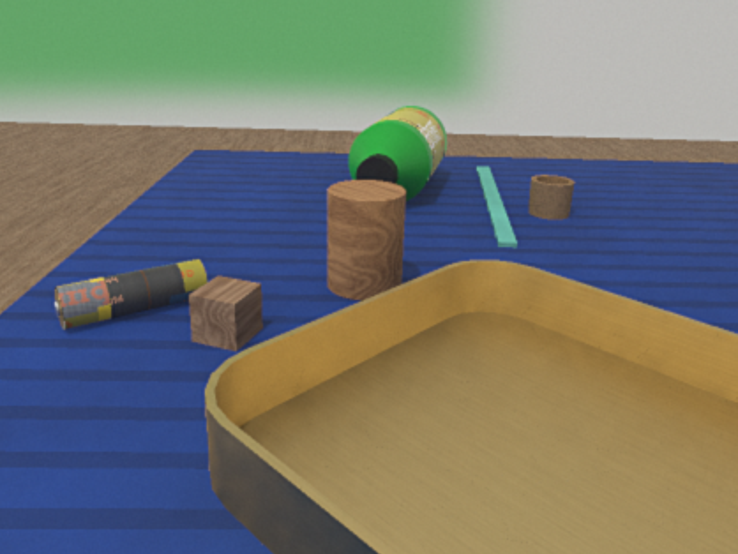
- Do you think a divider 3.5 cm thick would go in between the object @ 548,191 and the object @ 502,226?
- no
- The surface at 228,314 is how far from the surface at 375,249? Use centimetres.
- 8.7 cm
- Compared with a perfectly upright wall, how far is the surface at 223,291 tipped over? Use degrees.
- 89 degrees
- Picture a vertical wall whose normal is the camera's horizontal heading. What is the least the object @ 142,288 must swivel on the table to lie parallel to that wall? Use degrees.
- 35 degrees
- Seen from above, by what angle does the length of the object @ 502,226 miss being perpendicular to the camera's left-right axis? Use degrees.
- 5 degrees
